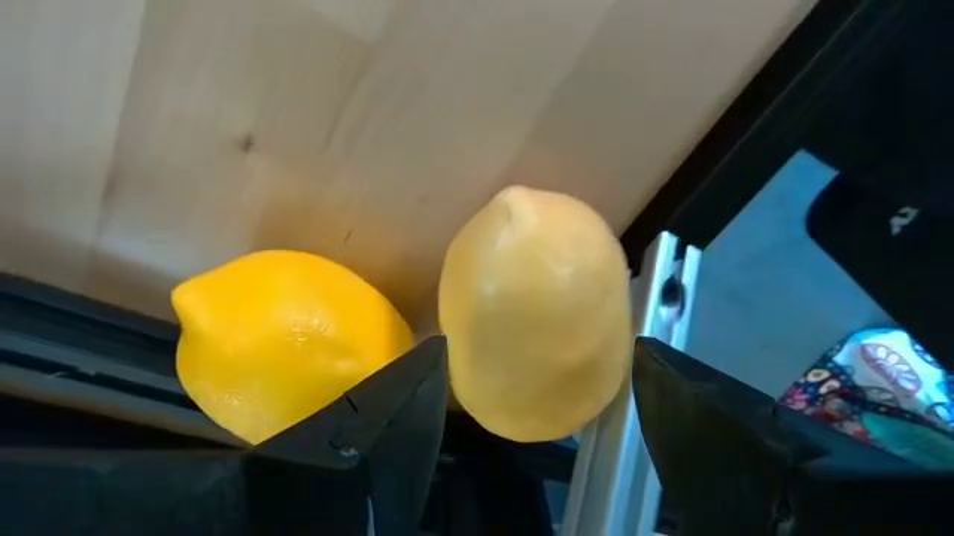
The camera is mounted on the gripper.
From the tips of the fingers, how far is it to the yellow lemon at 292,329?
6.1 cm, roughly.
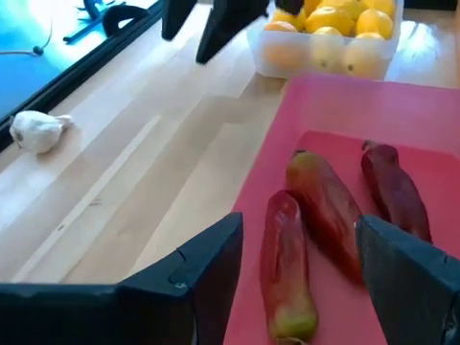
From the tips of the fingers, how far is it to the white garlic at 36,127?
35.1 cm, roughly.
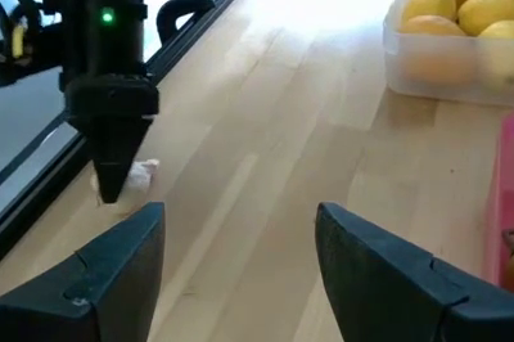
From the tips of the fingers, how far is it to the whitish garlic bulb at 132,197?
26.4 cm, roughly.
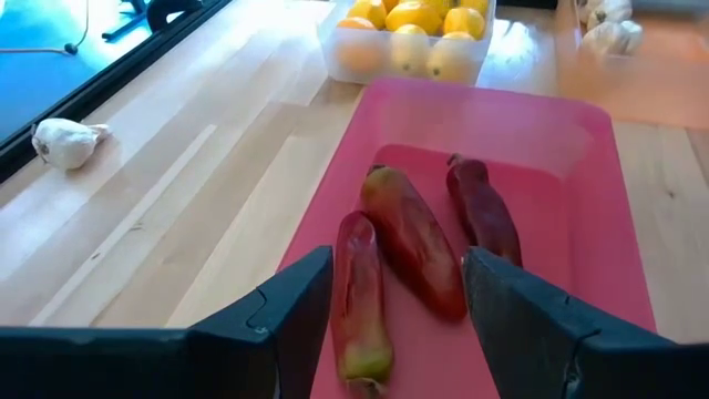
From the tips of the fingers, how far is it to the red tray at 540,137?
25.6 cm, roughly.
